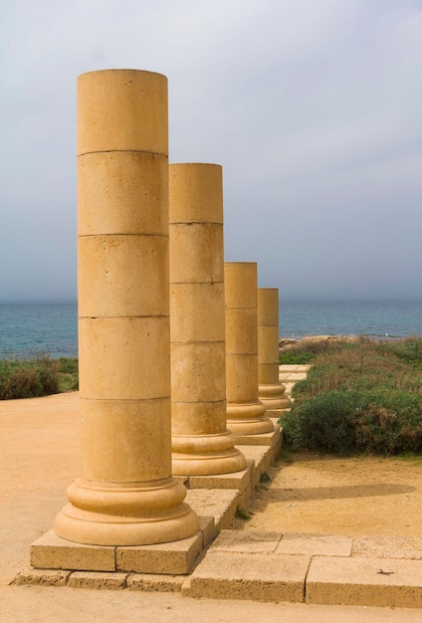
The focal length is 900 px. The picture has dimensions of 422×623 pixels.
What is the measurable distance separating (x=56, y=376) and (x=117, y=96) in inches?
666

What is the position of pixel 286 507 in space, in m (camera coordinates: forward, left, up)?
(11.55, -0.97, -2.52)

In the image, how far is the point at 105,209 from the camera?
319 inches

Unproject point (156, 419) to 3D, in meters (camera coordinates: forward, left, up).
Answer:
(8.18, 0.49, -0.99)

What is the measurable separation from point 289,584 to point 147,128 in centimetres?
416

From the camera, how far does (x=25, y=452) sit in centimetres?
1436

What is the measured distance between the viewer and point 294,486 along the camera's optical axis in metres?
13.0

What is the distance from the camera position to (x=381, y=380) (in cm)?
2056

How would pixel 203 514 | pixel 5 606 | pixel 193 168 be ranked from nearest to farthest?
pixel 5 606, pixel 203 514, pixel 193 168

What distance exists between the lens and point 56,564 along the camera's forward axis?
7797 millimetres

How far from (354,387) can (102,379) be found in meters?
12.1

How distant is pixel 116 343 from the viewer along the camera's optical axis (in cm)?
802

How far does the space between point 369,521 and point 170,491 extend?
11.4 ft

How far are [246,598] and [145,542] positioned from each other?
1.04m

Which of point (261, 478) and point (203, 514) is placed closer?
point (203, 514)

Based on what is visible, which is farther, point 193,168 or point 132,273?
point 193,168

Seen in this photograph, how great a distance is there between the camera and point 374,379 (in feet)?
68.1

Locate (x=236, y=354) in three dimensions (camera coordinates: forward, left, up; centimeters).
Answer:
(1527, -43, -74)

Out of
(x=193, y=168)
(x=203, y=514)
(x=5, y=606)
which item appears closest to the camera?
(x=5, y=606)

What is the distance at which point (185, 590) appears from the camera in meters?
7.40

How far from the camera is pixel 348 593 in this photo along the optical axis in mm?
7133

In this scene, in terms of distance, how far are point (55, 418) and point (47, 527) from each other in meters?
9.19
